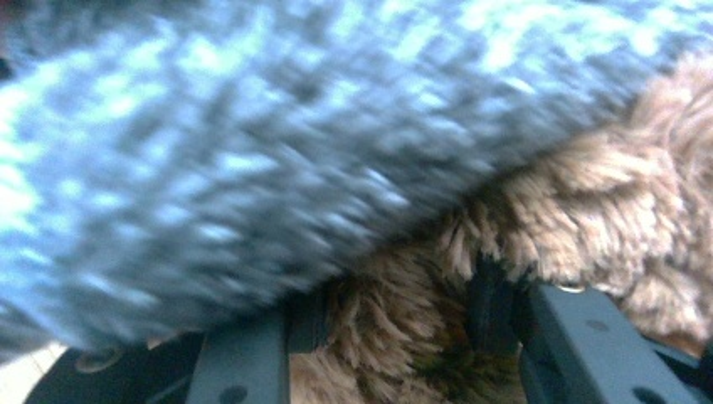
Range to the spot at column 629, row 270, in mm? About 69 millimetres
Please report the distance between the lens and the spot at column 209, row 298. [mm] About 63 millimetres
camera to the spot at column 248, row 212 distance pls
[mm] About 67 millimetres
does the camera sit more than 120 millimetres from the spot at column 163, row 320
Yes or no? No
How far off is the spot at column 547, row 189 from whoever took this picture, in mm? About 70 millimetres
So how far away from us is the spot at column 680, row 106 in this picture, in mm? About 71 millimetres
